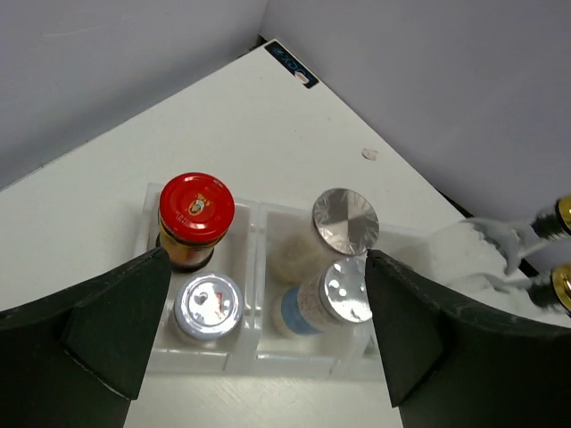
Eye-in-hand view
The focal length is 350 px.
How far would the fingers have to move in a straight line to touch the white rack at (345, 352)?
Around 29.7 cm, I'd say.
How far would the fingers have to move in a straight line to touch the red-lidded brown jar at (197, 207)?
Around 17.0 cm, I'd say.
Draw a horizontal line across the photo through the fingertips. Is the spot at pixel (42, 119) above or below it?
The spot at pixel (42, 119) appears above the fingertips in the photo.
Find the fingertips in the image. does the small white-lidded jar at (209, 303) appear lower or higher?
In the image, the small white-lidded jar at (209, 303) appears lower than the fingertips.
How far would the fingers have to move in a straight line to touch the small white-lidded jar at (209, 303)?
Around 18.9 cm, I'd say.
